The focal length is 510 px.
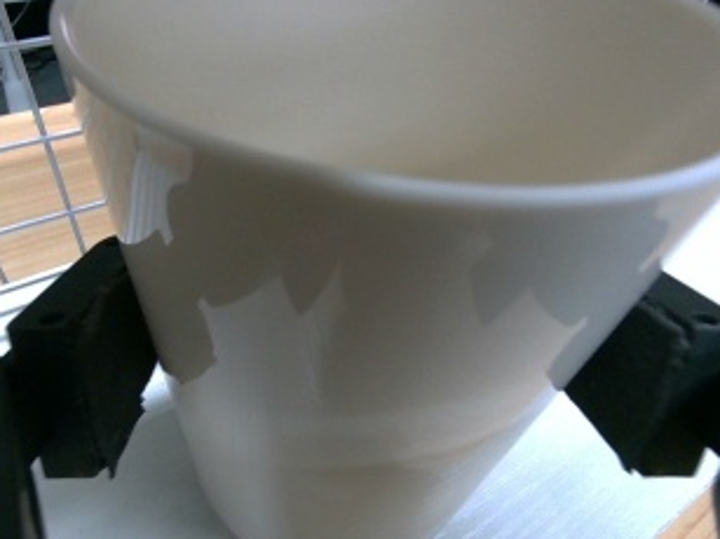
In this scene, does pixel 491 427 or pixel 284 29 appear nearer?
pixel 491 427

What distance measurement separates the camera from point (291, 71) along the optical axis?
0.089 metres

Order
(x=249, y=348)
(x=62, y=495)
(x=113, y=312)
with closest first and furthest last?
(x=249, y=348) → (x=113, y=312) → (x=62, y=495)

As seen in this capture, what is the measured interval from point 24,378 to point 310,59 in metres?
0.067

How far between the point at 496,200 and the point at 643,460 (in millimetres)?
64

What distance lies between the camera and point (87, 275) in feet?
0.239

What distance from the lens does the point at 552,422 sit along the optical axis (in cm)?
14.1

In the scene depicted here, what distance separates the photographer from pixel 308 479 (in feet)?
0.216

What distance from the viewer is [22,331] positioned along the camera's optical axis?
61mm

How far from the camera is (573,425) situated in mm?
142

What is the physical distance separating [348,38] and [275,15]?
0.013 m

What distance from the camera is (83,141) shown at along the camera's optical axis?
0.234 metres

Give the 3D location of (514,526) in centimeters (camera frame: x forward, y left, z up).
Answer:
(12.0, -3.5, -6.0)

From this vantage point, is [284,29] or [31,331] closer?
[31,331]

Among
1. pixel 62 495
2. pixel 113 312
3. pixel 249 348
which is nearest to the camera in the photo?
pixel 249 348

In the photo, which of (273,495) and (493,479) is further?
(493,479)

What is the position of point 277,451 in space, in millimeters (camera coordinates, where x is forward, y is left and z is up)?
(62, 10, -23)

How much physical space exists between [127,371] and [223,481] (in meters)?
0.024

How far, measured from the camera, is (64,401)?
6.4 centimetres

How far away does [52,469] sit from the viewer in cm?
6.9

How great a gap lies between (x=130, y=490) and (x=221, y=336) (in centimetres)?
8.7

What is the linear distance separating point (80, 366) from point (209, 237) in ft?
0.120

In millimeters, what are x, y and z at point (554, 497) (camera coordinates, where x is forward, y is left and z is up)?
(127, -47, -55)
